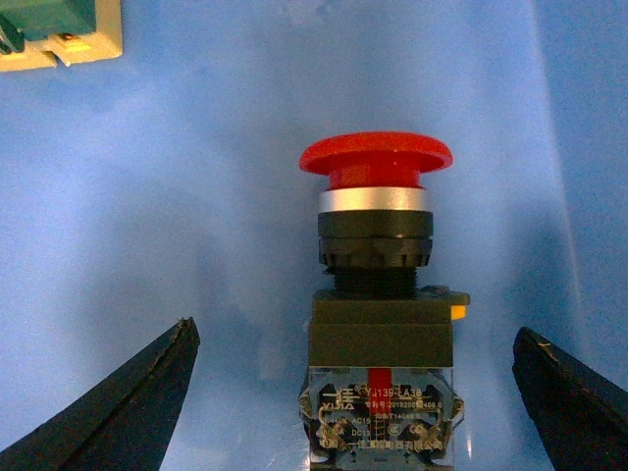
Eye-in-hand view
Seen from the camera, pixel [263, 29] lies at a depth of 5 in.
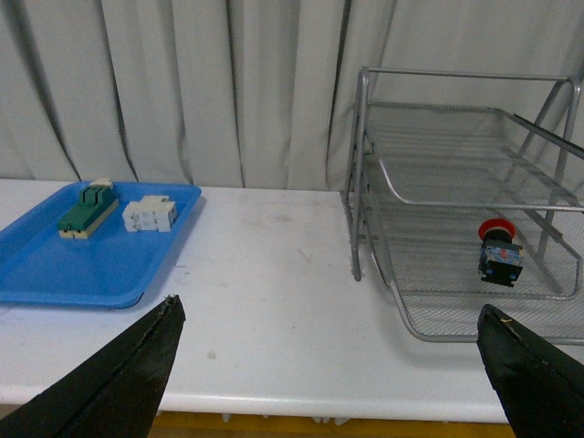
Seen from the camera, pixel [370, 258] lies at a depth of 22 in.
